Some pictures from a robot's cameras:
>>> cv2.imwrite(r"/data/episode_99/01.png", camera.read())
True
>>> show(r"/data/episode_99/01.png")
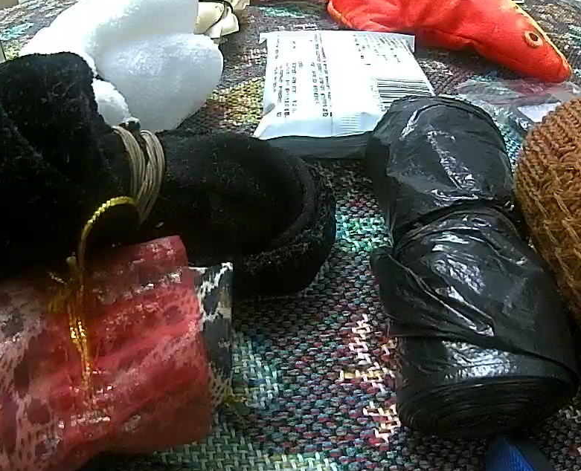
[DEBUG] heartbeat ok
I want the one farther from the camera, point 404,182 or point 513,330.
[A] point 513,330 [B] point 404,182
B
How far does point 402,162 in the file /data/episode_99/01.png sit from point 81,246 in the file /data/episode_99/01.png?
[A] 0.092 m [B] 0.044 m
A
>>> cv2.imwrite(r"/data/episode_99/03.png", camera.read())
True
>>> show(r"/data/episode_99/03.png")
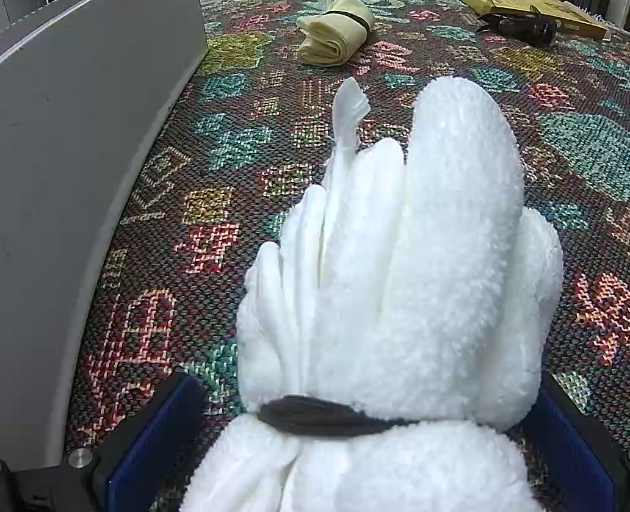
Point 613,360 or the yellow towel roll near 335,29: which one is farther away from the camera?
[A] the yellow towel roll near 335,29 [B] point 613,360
A
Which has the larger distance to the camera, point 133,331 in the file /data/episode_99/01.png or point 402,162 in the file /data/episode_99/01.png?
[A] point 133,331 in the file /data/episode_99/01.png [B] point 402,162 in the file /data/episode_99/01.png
B
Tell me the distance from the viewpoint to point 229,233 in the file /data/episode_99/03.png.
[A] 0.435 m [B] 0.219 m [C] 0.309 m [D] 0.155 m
D
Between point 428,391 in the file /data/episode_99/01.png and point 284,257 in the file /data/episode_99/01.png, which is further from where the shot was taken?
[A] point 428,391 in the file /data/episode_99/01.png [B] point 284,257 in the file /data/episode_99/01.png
B
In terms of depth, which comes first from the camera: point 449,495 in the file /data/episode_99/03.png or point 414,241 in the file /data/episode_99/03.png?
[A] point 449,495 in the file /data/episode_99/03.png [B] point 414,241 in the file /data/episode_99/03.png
A
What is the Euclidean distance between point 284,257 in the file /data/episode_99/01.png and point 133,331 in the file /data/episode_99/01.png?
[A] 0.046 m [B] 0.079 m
A
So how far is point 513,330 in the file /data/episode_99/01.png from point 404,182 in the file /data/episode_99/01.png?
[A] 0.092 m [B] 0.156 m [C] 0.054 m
C
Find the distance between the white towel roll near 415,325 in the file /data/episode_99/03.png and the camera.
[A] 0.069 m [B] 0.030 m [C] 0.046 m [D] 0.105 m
A
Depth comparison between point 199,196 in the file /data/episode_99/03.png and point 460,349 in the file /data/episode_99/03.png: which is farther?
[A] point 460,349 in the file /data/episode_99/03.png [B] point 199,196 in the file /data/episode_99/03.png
B
